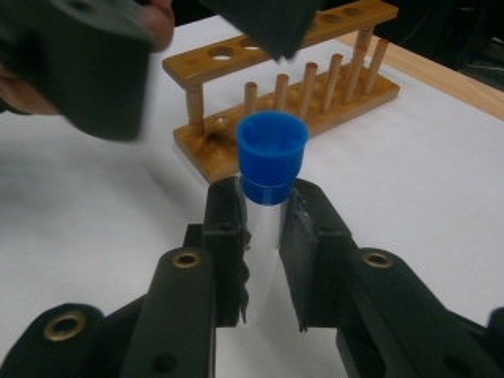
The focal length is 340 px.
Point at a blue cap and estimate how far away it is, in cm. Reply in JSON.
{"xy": [271, 133], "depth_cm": 6.9}
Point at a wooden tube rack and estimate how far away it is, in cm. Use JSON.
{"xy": [207, 137], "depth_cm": 30.9}
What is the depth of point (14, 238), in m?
0.254
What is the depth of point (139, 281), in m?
0.230
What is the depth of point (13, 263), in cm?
23.9
